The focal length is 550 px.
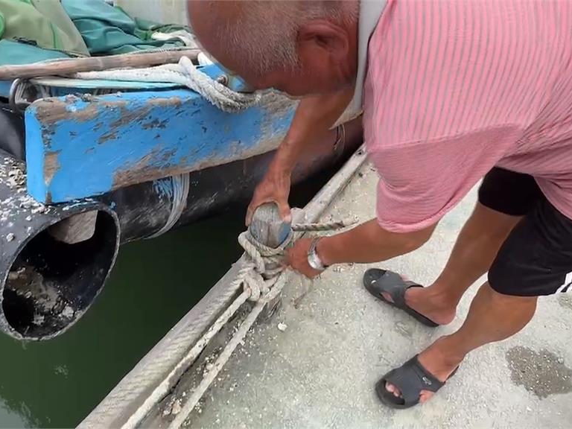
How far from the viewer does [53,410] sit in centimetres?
269

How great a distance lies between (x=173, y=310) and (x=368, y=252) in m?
1.93

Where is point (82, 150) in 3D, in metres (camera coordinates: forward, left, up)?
(1.57, 0.58, 0.18)

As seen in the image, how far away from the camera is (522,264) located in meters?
1.47

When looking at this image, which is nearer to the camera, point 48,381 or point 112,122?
point 112,122

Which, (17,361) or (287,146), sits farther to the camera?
(17,361)

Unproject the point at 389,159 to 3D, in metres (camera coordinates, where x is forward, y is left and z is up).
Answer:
(1.04, -0.20, 0.11)

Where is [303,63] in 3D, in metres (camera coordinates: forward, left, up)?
(0.99, -0.03, 0.27)

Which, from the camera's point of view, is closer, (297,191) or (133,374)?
(133,374)

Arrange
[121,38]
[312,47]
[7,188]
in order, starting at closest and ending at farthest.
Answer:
[312,47]
[7,188]
[121,38]

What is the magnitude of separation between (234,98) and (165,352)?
0.89 m

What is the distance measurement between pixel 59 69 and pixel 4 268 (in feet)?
2.06

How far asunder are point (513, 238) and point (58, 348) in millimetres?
2367

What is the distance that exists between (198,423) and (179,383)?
0.48ft

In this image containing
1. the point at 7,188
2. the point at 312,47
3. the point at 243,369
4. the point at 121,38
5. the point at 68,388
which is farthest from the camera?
the point at 68,388

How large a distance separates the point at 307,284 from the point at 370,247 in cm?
89

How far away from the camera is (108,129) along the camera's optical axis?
161 centimetres

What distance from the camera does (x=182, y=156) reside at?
1907 millimetres

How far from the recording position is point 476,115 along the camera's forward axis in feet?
3.16

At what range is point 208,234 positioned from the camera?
344cm

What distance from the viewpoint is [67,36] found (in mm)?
2152

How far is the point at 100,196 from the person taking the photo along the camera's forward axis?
1.84 metres

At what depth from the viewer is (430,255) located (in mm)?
2595
